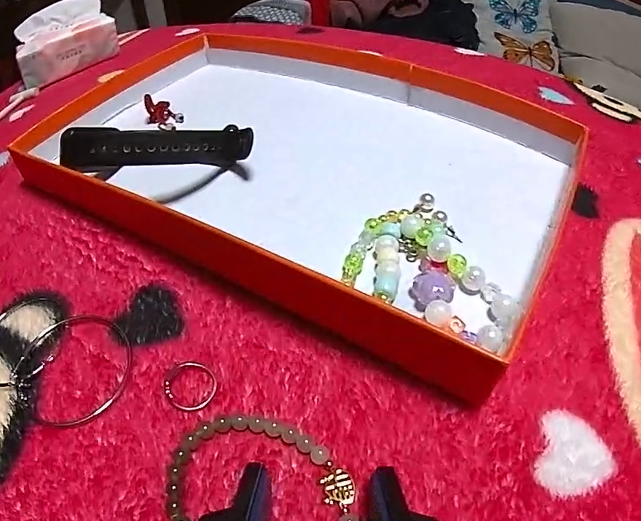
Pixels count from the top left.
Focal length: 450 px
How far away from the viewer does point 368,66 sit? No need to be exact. Roughly 0.29 m
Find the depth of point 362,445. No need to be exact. Roughly 0.13 m
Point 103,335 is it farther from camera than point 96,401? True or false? True
